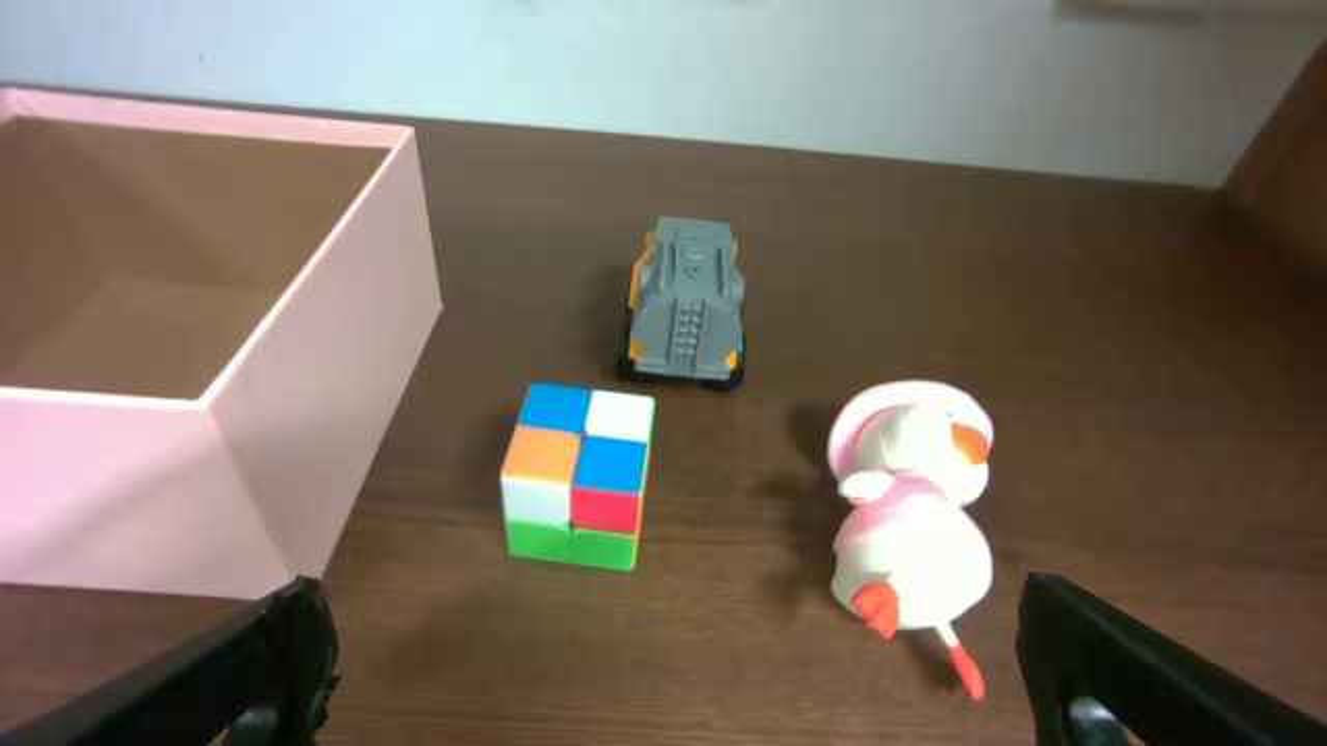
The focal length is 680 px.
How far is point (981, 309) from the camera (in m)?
0.43
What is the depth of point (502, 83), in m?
0.57
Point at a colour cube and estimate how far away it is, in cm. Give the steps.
Position in the image: (577, 452)
Edges: (564, 560), (585, 387)
Apparent size = sqrt((585 - 564)^2 + (560 - 387)^2) = 174 px
Actual size ≈ 6.7 cm
Depth = focal length * actual size / apparent size = 680 * 6.7 / 174 = 26.2 cm
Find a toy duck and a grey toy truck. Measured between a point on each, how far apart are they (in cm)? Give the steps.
Toy duck: at (909, 436), depth ≈ 27.2 cm
Grey toy truck: at (685, 334), depth ≈ 30.3 cm
Difference in the image plane ≈ 9.9 cm
Depth difference = 30.3 - 27.2 = 3.1 cm
Distance = sqrt(difference in the image plane^2 + depth difference^2) = sqrt(9.9^2 + 3.1^2) = 10.4 cm
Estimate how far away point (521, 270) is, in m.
0.42
